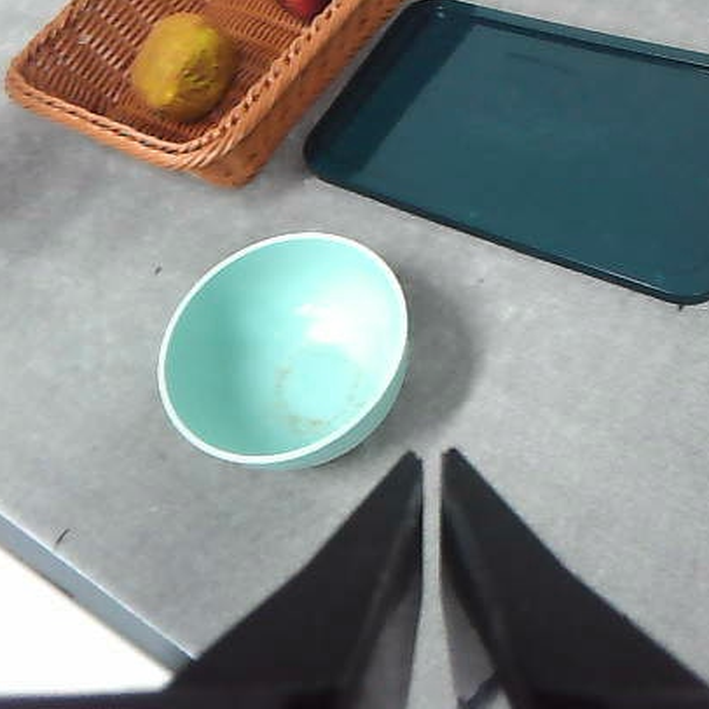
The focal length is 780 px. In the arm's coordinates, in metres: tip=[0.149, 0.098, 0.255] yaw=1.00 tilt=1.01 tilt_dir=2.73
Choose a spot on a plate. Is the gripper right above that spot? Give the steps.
Plate: at (571, 140)
Where the gripper would land: (572, 703)
Gap right in the image ≈ 0.030 m
Gap up in the image ≈ 0.287 m
Image right, in the arm's axes = (cos(yaw), sin(yaw)) = (cos(1.00), sin(1.00)) = (0.540, 0.841)
Image up, in the arm's axes = (-sin(yaw), cos(yaw)) = (-0.841, 0.540)
Move = gap right * image right + gap up * image up = 0.030 * (0.540, 0.841) + 0.287 * (-0.841, 0.540) = (-0.225, 0.180) m
New position = tip + move = (0.149, 0.098) + (-0.225, 0.180) = (-0.076, 0.278) m
Distance to move = sqrt((-0.225)^2 + 0.180^2) = 0.288 m
Lined up (within 0.02 m)? 0.288 >= 0.02, so no
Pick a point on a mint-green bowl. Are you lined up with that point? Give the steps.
Mint-green bowl: at (287, 348)
Where the gripper would land: (572, 703)
Gap right in the image ≈ -0.133 m
Gap up in the image ≈ 0.170 m
Image right, in the arm's axes = (cos(yaw), sin(yaw)) = (cos(1.00), sin(1.00)) = (0.540, 0.841)
Image up, in the arm's axes = (-sin(yaw), cos(yaw)) = (-0.841, 0.540)
Move = gap right * image right + gap up * image up = -0.133 * (0.540, 0.841) + 0.170 * (-0.841, 0.540) = (-0.215, -0.020) m
New position = tip + move = (0.149, 0.098) + (-0.215, -0.020) = (-0.066, 0.078) m
Distance to move = sqrt((-0.215)^2 + (-0.020)^2) = 0.216 m
Lined up (within 0.02 m)? 0.216 >= 0.02, so no
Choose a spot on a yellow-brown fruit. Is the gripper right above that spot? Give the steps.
Yellow-brown fruit: at (182, 65)
Where the gripper would land: (572, 703)
Gap right in the image ≈ -0.194 m
Gap up in the image ≈ 0.341 m
Image right, in the arm's axes = (cos(yaw), sin(yaw)) = (cos(1.00), sin(1.00)) = (0.540, 0.841)
Image up, in the arm's axes = (-sin(yaw), cos(yaw)) = (-0.841, 0.540)
Move = gap right * image right + gap up * image up = -0.194 * (0.540, 0.841) + 0.341 * (-0.841, 0.540) = (-0.392, 0.021) m
New position = tip + move = (0.149, 0.098) + (-0.392, 0.021) = (-0.243, 0.119) m
Distance to move = sqrt((-0.392)^2 + 0.021^2) = 0.393 m
Lined up (within 0.02 m)? 0.393 >= 0.02, so no
